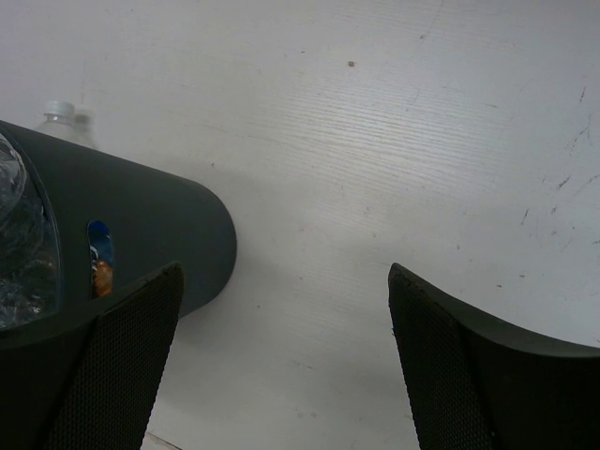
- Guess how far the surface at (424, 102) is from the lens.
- 365 mm
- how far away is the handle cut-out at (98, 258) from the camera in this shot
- 206 mm
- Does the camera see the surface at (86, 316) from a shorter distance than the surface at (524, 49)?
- Yes
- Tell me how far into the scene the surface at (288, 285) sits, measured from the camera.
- 405 mm
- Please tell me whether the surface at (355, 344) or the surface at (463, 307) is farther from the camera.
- The surface at (355, 344)
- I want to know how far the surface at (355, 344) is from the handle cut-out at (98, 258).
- 271 mm
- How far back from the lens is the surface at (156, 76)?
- 444 mm
